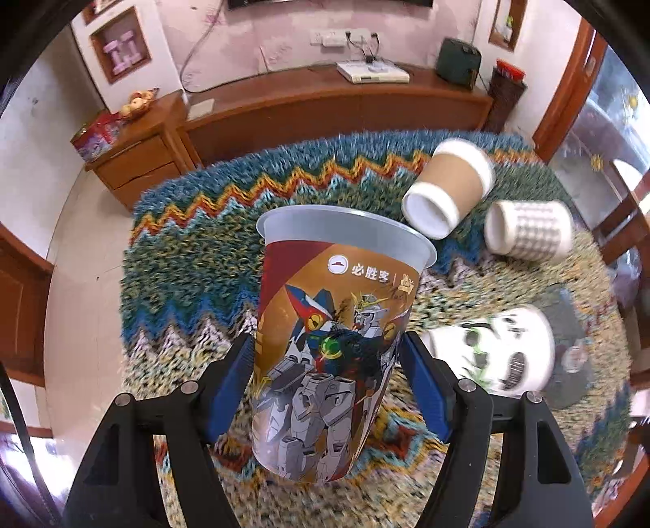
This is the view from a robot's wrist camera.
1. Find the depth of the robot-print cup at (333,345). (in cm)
8cm
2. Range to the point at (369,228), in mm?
85mm
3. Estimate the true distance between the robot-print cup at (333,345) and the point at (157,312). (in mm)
204mm
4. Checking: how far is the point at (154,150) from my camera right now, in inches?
31in
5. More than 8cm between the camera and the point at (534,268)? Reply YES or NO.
YES
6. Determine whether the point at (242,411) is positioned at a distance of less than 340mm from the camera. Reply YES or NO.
YES
